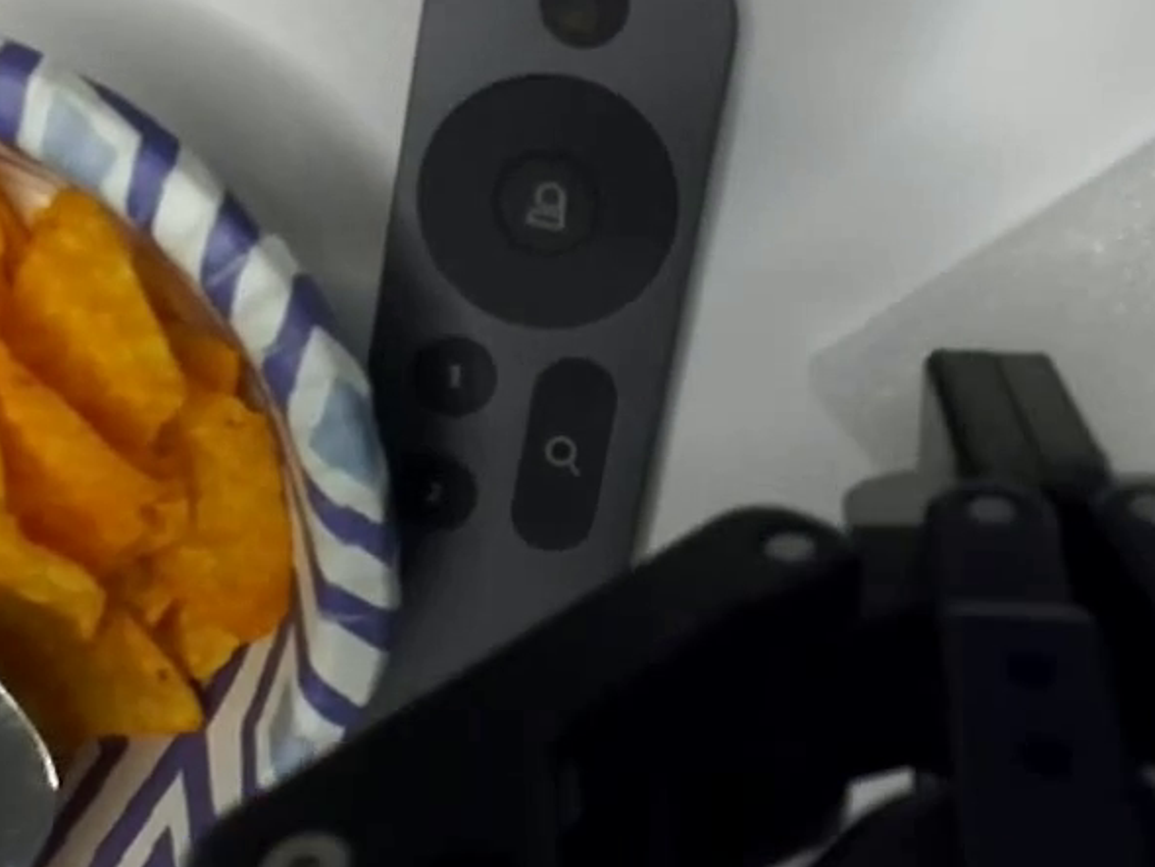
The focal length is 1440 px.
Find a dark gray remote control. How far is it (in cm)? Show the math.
Pixel: (577, 38)
Endpoints: (379, 298), (673, 347)
Size in the image = √((673 − 379)² + (347 − 298)²) = 298 px
Real size ≈ 4.6 cm
Depth = focal length × real size ÷ size in the image = 1440 × 4.6 ÷ 298 = 22.2 cm
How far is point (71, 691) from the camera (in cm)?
22.6
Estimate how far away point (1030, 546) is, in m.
0.122
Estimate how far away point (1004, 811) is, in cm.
8.3
